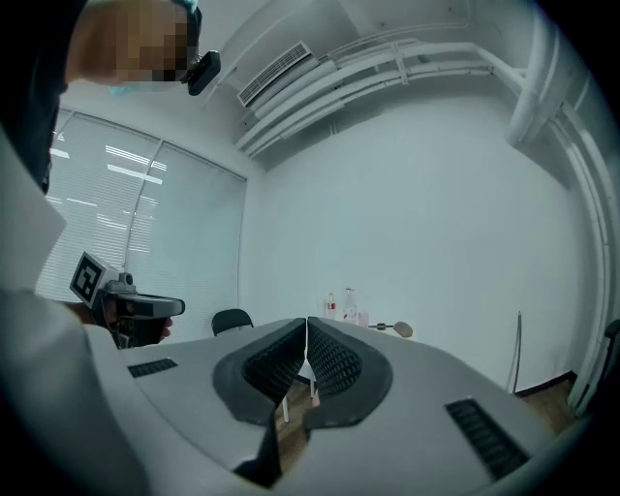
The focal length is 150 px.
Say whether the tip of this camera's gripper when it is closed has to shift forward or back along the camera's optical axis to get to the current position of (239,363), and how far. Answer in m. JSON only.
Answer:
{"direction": "back", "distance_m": 0.062}

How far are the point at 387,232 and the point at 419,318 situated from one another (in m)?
0.67

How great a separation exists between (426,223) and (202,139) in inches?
95.30

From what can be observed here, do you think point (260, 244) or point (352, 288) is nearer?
point (352, 288)

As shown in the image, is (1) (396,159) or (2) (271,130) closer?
(1) (396,159)

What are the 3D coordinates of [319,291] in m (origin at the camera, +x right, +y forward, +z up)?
(0.082, 1.275, -0.410)

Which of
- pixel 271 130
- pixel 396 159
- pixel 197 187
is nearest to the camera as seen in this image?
pixel 396 159

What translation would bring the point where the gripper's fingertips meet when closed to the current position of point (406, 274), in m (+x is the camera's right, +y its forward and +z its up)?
(0.689, 0.812, -0.154)

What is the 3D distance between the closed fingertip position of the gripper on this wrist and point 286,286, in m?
1.46

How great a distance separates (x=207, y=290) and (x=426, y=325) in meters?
1.88

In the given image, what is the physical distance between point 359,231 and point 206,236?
4.860 ft

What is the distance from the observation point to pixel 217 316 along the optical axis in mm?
1197

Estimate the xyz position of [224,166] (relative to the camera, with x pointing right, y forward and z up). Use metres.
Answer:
(-1.051, 1.516, 0.973)

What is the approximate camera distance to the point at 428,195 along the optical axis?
0.89 meters

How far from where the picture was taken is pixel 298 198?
1.60m

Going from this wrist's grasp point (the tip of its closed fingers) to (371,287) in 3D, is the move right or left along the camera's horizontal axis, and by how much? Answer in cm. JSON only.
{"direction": "right", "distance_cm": 47.2}

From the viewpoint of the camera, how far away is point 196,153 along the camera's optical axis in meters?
1.22

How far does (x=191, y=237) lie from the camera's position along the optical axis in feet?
3.92

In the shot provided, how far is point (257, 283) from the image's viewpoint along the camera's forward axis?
1715 mm

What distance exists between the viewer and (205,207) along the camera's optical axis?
1.34 meters

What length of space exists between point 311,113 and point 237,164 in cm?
112.3

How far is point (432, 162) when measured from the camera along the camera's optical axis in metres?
0.89

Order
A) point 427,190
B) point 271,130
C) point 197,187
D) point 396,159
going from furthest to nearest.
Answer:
point 271,130, point 197,187, point 396,159, point 427,190

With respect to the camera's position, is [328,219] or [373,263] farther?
[328,219]

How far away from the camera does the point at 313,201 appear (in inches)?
58.21

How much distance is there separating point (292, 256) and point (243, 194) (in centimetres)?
106.6

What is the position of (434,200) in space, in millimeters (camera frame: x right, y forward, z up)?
(922, 868, 337)
